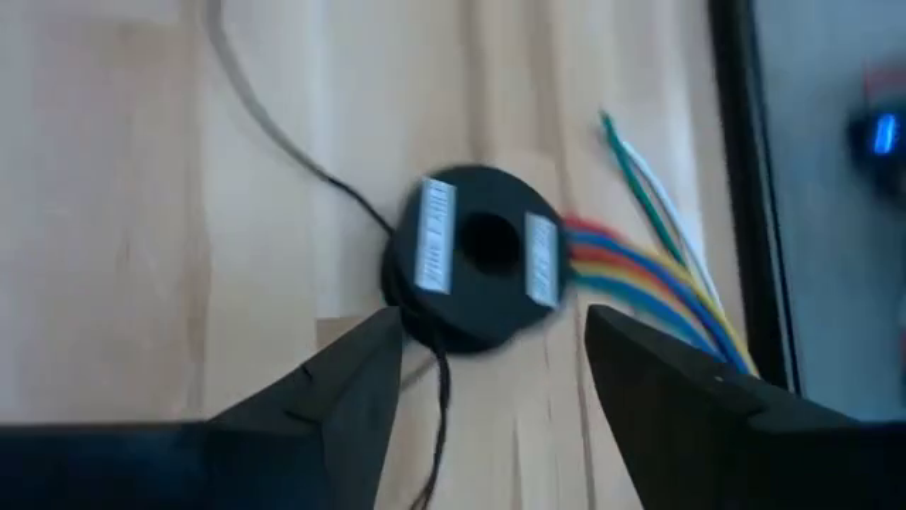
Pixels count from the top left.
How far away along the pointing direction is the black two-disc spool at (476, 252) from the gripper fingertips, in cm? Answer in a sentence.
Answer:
The remaining forward travel before the fingers are even with the black two-disc spool at (476, 252) is 6.7 cm.
